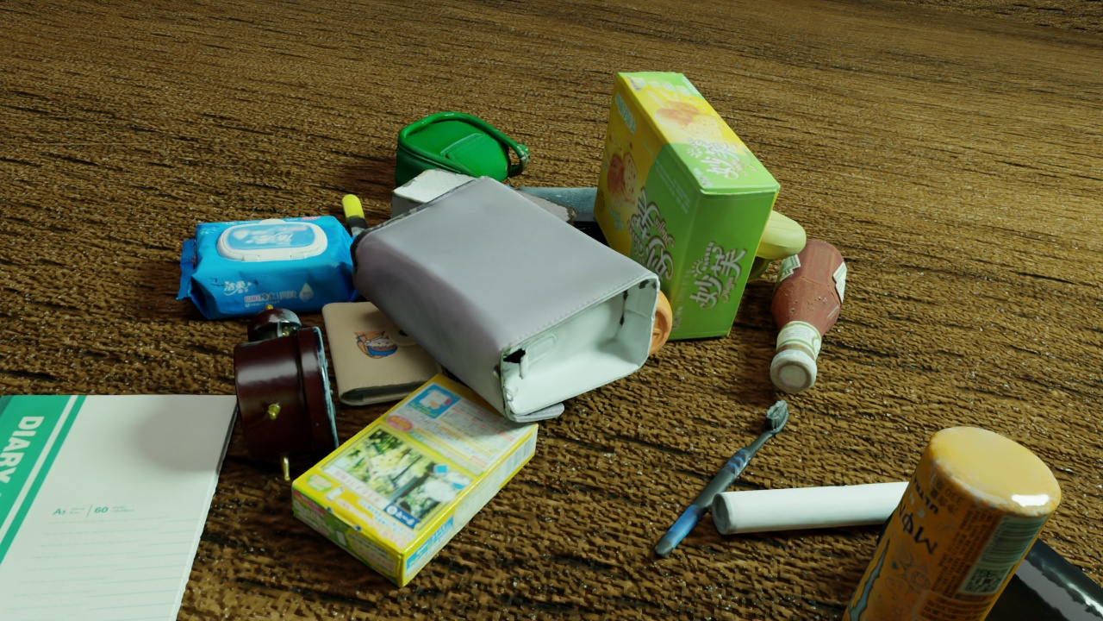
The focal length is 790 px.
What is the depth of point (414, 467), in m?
0.481
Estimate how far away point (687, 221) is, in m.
0.671
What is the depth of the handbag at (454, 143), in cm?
86.5
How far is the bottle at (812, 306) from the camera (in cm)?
68.9
